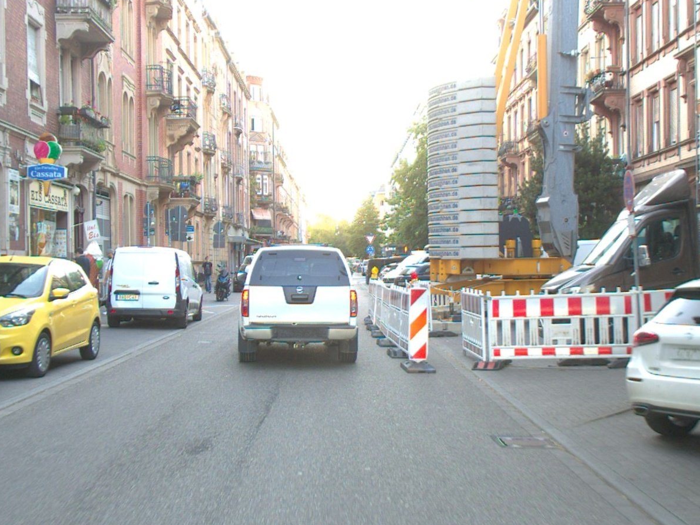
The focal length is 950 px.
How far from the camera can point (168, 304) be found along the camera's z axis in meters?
21.5

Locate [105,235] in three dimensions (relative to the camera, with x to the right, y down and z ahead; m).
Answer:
(-8.39, -0.88, 32.48)

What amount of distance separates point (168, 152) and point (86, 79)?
14.6 meters

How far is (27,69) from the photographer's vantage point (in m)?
23.8

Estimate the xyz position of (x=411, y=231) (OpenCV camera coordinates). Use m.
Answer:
(4.62, -2.22, 71.41)

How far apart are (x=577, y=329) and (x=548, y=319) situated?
0.99 metres

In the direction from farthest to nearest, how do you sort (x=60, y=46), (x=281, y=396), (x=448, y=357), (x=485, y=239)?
(x=60, y=46)
(x=485, y=239)
(x=448, y=357)
(x=281, y=396)

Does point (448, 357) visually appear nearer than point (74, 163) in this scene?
Yes

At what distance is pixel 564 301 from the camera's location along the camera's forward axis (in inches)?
552

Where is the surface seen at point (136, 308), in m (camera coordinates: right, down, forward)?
(-4.82, 0.98, 21.39)

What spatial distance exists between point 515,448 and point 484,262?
600 inches

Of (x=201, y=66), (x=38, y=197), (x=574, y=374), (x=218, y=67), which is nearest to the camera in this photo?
(x=574, y=374)

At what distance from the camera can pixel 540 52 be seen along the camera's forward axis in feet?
79.4

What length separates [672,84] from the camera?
35065 mm

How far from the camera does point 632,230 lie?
14.2 metres

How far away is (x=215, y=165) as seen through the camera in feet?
202

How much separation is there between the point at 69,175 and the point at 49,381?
39.9ft

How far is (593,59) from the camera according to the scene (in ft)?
148

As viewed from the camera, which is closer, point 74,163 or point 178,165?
point 74,163

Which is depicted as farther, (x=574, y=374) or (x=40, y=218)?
(x=40, y=218)

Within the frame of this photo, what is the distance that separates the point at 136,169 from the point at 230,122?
34.2 m

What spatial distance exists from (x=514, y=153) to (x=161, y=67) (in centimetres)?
2937

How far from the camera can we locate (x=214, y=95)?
57122 mm
